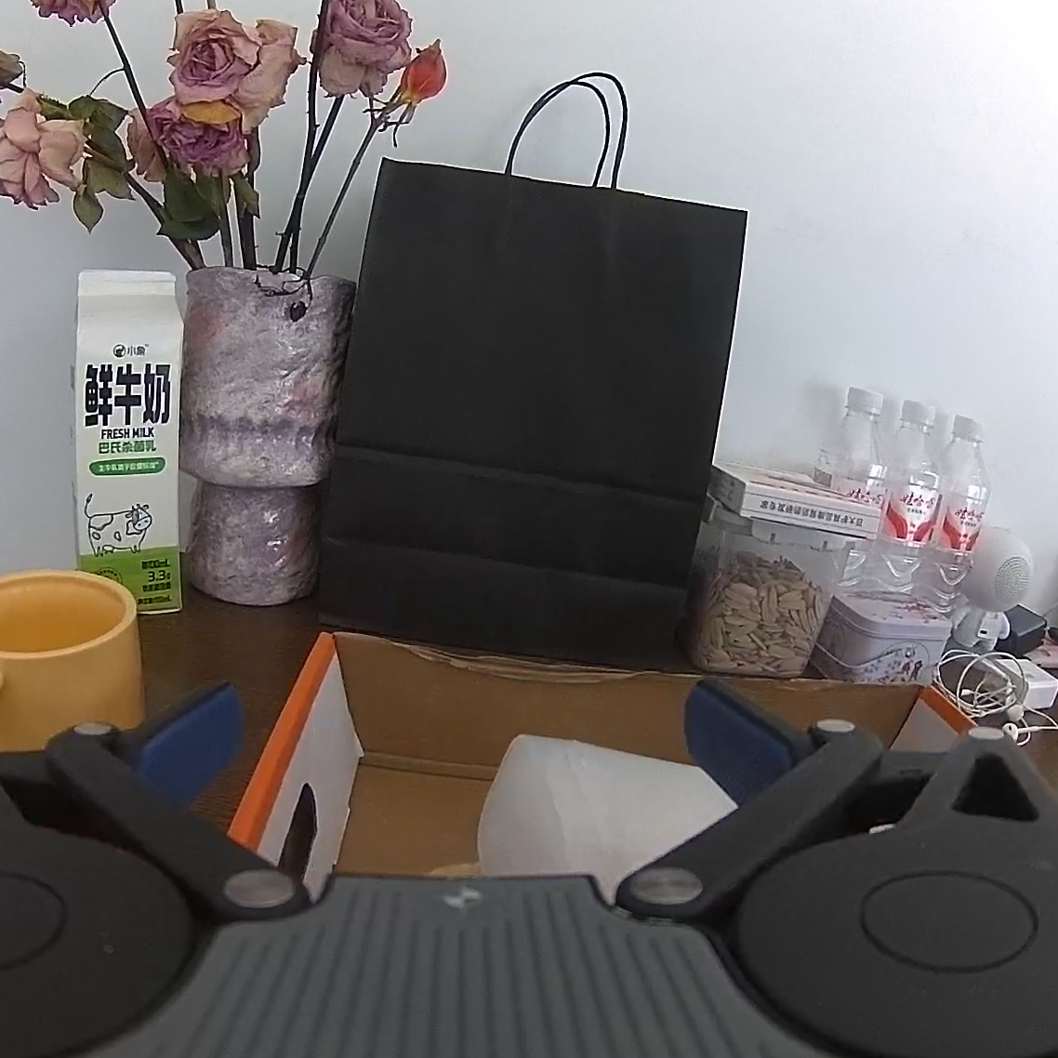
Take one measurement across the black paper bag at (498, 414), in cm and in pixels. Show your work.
Real size: about 25.3 cm
Endpoints: (340, 393), (715, 443)
Size in the image = sqrt((715 - 340)^2 + (443 - 393)^2) = 378 px
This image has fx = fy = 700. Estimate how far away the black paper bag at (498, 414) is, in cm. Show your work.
Depth = focal length * real size / size in the image = 700 * 25.3 / 378 = 46.9 cm
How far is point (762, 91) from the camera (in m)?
0.474
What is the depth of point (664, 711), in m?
0.317
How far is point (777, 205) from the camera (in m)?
0.501
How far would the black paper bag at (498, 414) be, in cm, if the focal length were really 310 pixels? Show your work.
Depth = focal length * real size / size in the image = 310 * 25.3 / 378 = 20.7 cm
